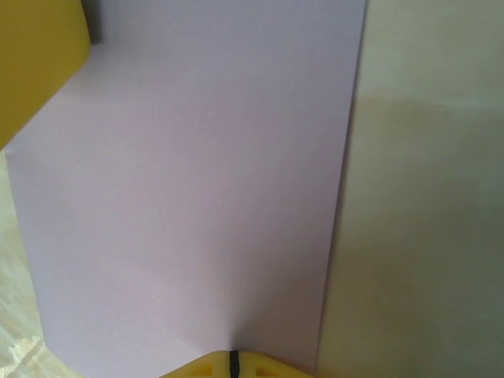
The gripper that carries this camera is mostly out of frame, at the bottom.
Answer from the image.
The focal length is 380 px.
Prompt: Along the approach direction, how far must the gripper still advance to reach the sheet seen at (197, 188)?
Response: 0.7 cm

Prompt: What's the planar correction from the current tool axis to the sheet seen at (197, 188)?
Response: left 0.8 cm / up 4.6 cm

